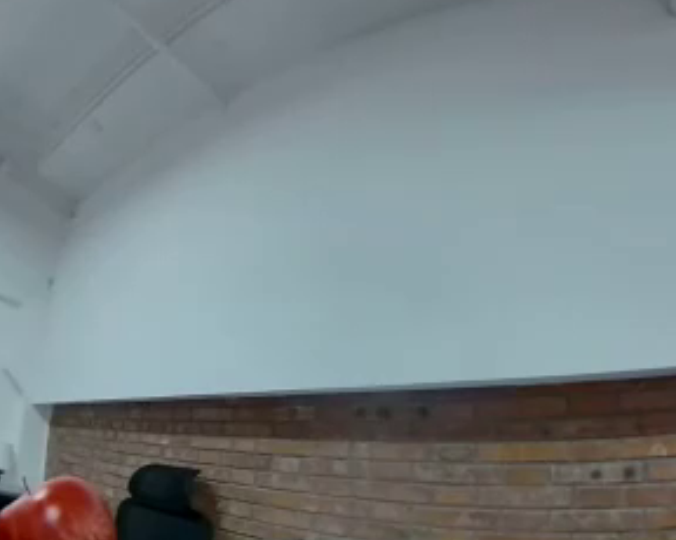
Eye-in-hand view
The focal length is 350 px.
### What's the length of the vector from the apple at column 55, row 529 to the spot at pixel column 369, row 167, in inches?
roughly 47.2in

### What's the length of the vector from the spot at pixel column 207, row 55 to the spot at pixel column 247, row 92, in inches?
roughly 10.9in

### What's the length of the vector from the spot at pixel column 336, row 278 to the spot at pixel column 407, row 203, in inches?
roughly 11.9in

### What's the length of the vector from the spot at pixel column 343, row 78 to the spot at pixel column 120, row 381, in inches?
roughly 62.8in

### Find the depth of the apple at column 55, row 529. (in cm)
It's about 13.2cm away.

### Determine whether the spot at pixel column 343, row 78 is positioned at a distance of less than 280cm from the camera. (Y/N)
Y

